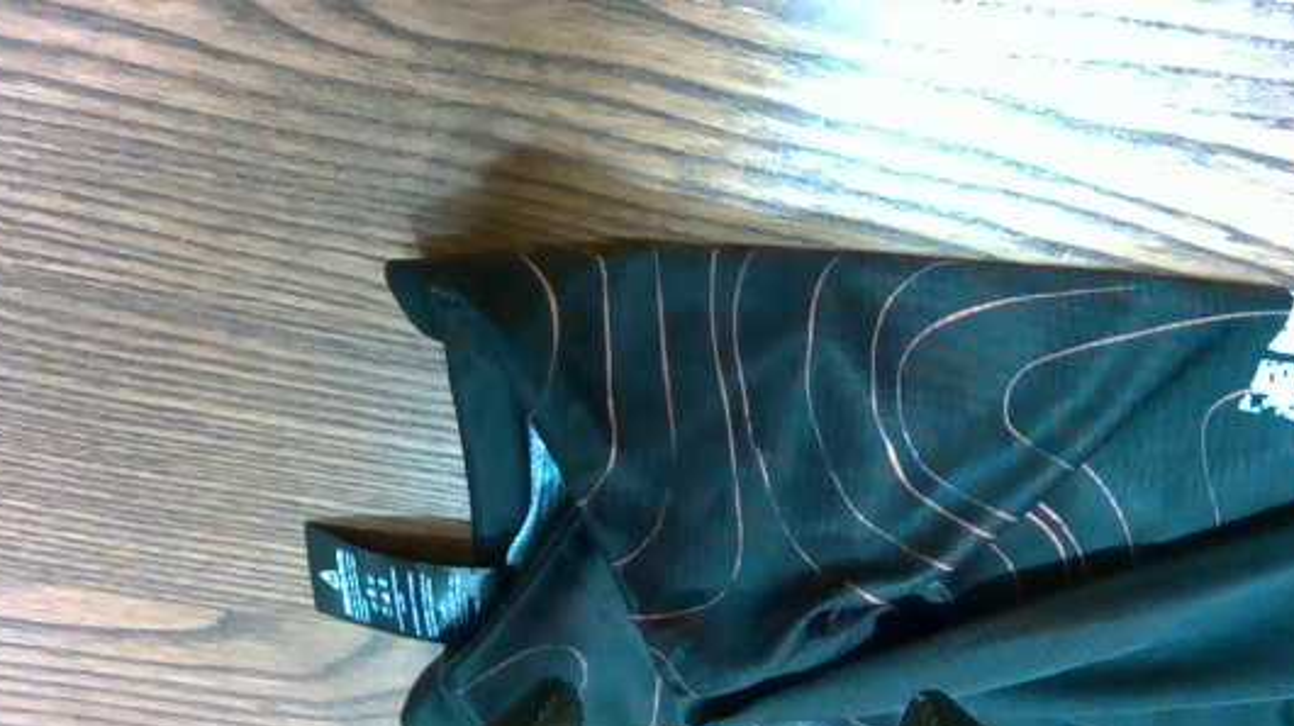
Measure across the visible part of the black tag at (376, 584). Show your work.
Actual size ≈ 4.4 cm
Opposite edges: (310, 567), (480, 611)
Apparent size = sqrt((480 - 310)^2 + (611 - 567)^2) = 176 px
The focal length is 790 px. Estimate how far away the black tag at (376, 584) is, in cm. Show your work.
Depth = focal length * actual size / apparent size = 790 * 4.4 / 176 = 19.8 cm
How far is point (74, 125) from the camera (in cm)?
14.5
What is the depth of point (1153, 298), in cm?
15.8
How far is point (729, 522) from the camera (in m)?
0.17
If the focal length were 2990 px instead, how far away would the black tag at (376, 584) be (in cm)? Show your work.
Depth = focal length * actual size / apparent size = 2990 * 4.4 / 176 = 74.8 cm
